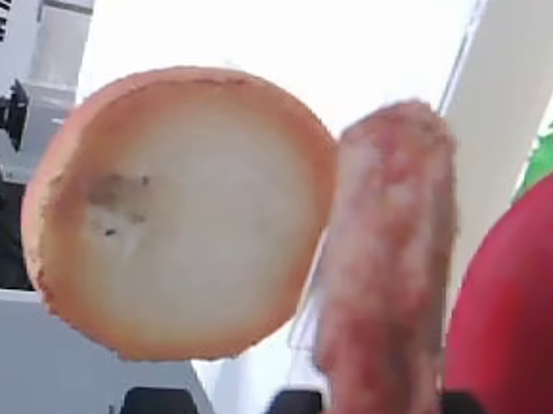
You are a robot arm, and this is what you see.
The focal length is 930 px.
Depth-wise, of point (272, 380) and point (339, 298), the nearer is point (339, 298).
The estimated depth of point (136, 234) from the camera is 27.4 centimetres.
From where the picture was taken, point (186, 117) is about 26.7 centimetres away.
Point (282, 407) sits 11.0 centimetres from the camera.
